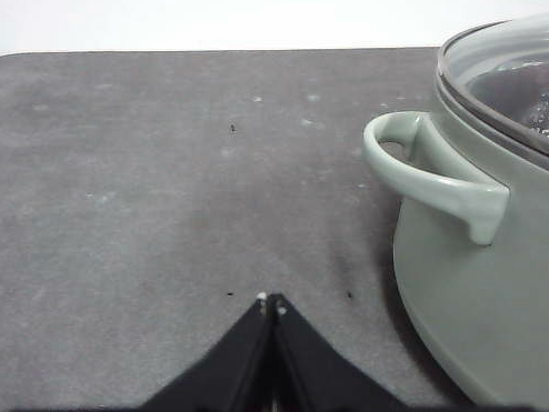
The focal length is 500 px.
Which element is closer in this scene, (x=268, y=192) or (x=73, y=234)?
(x=73, y=234)

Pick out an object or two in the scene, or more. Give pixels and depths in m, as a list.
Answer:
- pot (513, 264): 0.191 m

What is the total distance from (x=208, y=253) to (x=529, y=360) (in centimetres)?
20.7

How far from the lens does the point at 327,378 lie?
0.283 feet

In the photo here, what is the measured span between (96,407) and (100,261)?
0.11 m

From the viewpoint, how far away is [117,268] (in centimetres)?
32.9

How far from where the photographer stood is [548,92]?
11.83 inches

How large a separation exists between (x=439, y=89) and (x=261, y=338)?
16.7 centimetres

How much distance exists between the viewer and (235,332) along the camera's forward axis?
0.10 meters

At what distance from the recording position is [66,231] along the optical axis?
1.192ft

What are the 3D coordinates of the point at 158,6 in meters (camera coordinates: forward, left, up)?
(0.715, 0.164, 0.282)

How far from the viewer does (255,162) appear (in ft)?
1.49

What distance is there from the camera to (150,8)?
716mm

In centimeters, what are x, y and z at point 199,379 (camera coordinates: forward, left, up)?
(8.7, 1.3, -3.0)

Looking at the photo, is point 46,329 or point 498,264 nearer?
point 498,264

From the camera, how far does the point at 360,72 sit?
0.66 meters

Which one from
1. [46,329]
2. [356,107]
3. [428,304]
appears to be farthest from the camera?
[356,107]

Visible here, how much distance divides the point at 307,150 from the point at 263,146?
0.04 m
